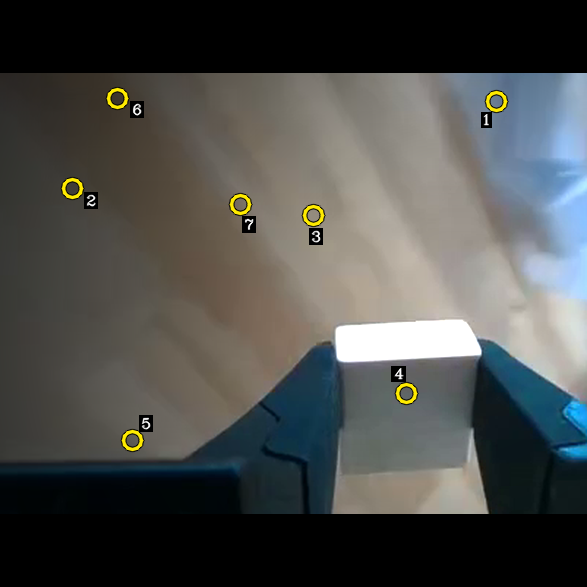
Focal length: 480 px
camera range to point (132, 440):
17 centimeters
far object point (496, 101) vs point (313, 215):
point (496, 101)
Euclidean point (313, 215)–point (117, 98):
8 centimeters
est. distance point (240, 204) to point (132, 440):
9 centimeters
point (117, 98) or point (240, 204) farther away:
point (240, 204)
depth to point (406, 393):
10 centimeters
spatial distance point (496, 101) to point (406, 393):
20 centimeters
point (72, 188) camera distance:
15 centimeters
